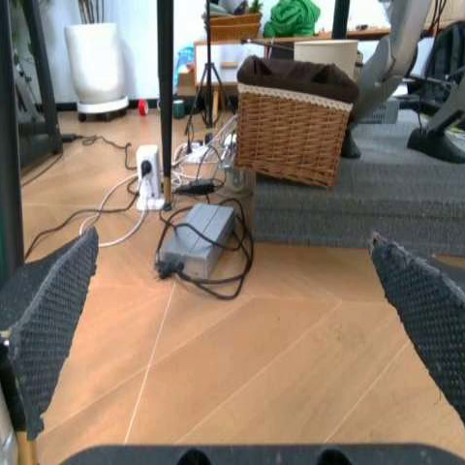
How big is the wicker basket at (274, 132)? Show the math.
Real span ≈ 28.3 cm
Edges: (238, 125), (341, 146)
Span in the image = √((341 - 238)² + (146 - 125)²) = 105 px
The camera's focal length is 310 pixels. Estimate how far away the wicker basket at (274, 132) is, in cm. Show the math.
Distance from the camera = focal length × real span / span in the image = 310 × 28.3 / 105 = 83.6 cm
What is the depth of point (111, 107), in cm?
226.0
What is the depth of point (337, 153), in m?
0.854
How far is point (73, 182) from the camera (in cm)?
137.9
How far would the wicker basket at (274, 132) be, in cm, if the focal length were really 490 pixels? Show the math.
Distance from the camera = focal length × real span / span in the image = 490 × 28.3 / 105 = 132.1 cm
